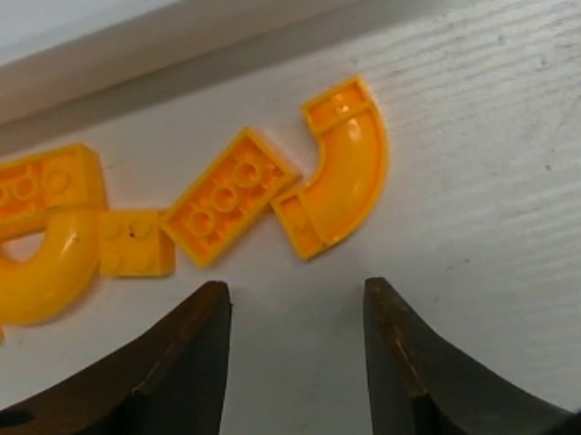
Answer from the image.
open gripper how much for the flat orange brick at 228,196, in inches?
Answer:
Probably around 0.7 in.
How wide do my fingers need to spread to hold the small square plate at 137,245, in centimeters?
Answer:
1.8 cm, roughly.
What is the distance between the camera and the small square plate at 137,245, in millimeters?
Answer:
Somewhere near 157 mm.
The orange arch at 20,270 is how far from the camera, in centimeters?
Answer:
Estimated at 16.0 cm.
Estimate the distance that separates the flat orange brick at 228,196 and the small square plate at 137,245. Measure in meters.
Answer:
About 0.026 m.
